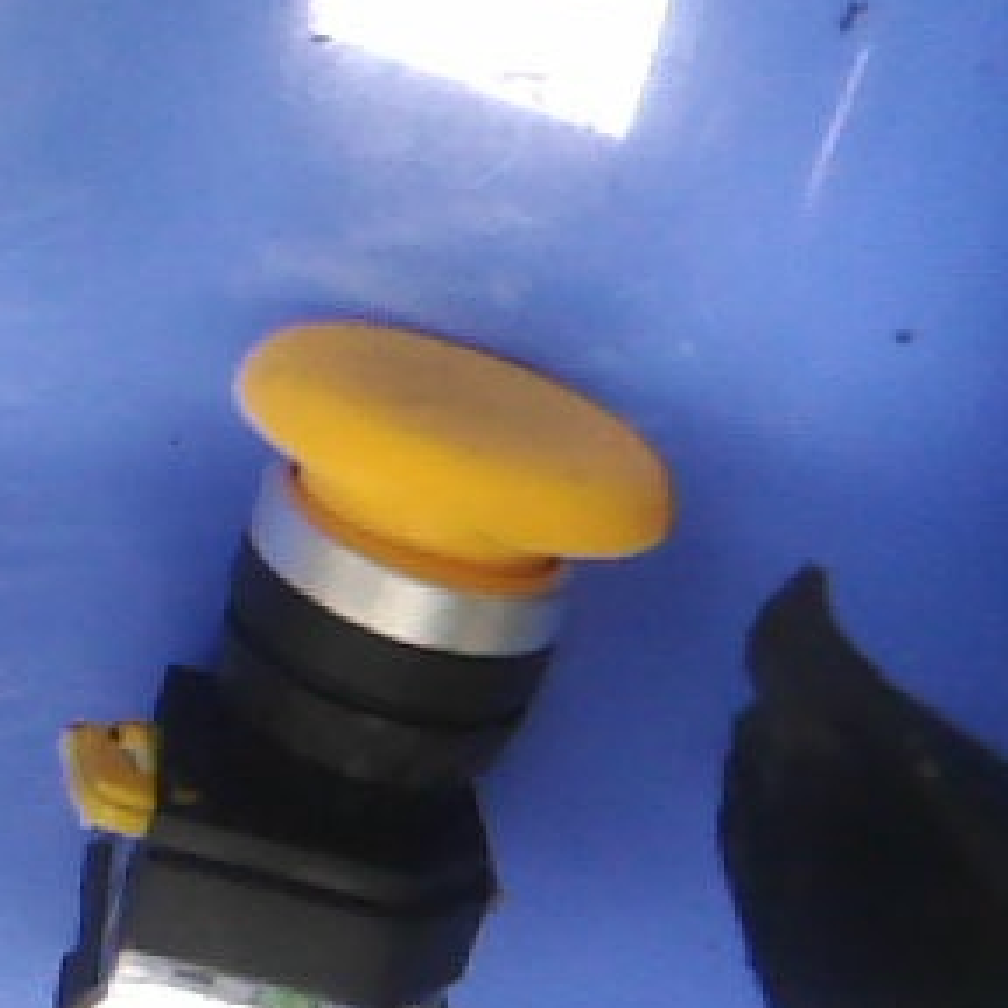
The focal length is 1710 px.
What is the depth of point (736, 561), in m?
0.172
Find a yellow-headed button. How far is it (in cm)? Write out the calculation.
Pixel: (435, 449)
Opposite edges: (239, 389), (667, 532)
Size in the image = sqrt((667 - 239)**2 + (532 - 389)**2) = 451 px
Real size ~ 3.7 cm
Distance from the camera = focal length * real size / size in the image = 1710 * 3.7 / 451 = 14.0 cm
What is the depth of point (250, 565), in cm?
15.0
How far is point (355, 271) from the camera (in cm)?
16.3
